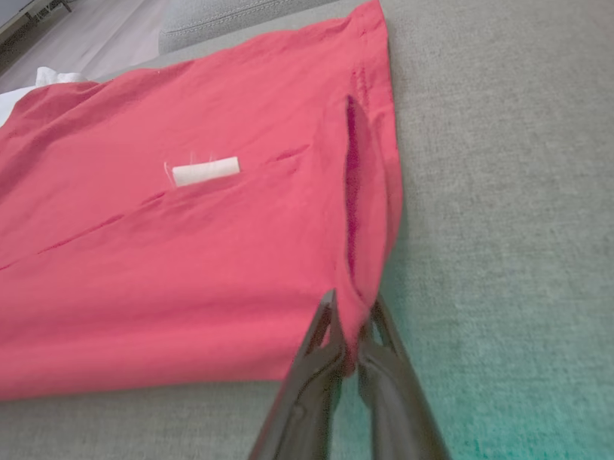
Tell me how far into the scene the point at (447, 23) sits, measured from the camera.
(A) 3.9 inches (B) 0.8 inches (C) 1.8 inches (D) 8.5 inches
D
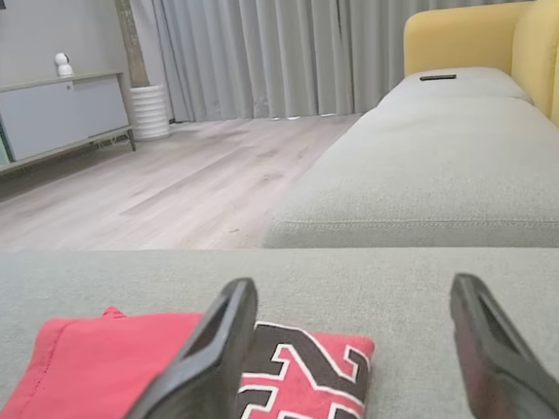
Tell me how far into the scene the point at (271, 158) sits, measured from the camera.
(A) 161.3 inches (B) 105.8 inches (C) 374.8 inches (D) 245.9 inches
B
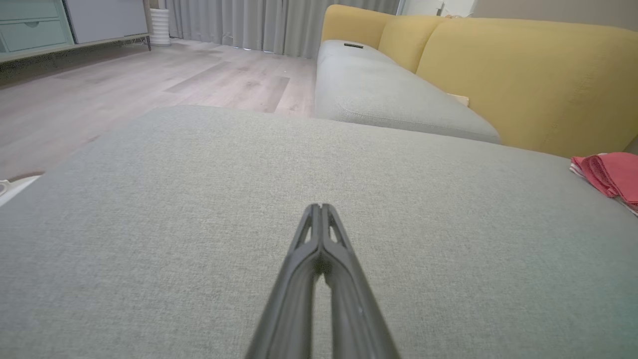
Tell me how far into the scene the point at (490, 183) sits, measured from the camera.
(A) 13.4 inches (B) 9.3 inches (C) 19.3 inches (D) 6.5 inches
A
